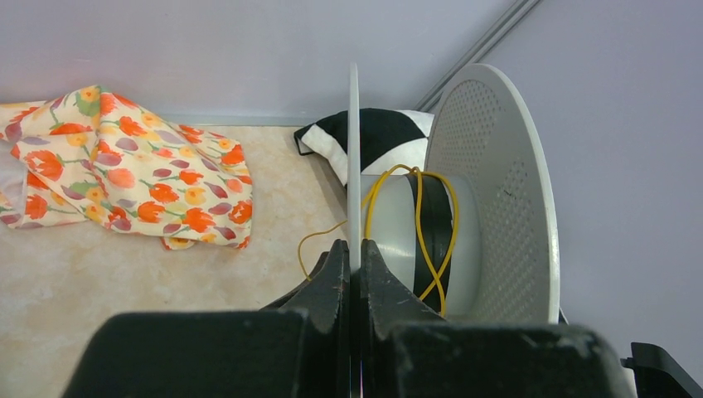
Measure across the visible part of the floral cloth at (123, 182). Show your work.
Actual span ≈ 18.3 cm
Edges: (117, 231), (133, 103)
Apparent span = √((133 - 117)² + (231 - 103)²) = 129 px
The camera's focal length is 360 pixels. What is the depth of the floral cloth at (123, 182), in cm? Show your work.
Depth = focal length × actual span / apparent span = 360 × 18.3 / 129 = 51.1 cm
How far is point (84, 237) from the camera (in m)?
0.481
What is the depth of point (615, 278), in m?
0.705
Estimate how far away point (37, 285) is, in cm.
43.2
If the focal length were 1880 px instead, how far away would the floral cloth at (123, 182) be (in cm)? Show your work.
Depth = focal length × actual span / apparent span = 1880 × 18.3 / 129 = 266.7 cm
